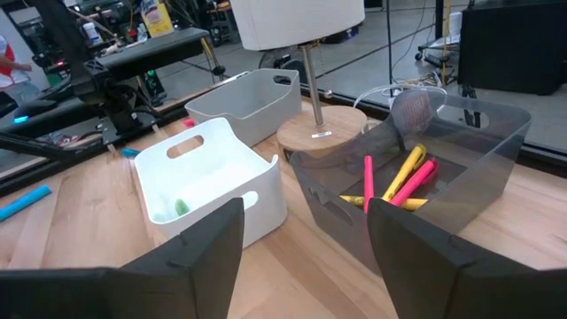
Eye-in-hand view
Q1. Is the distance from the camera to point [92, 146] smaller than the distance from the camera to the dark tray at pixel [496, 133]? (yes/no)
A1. No

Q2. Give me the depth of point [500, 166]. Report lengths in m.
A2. Point [500, 166] sits about 0.254 m away.

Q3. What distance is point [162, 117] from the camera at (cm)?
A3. It's 73.0 cm away.

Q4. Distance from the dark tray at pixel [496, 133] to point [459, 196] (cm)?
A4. Around 10.6 cm.

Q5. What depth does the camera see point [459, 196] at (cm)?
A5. It's roughly 23.3 cm from the lens.

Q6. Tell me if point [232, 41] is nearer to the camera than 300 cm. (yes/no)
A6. No

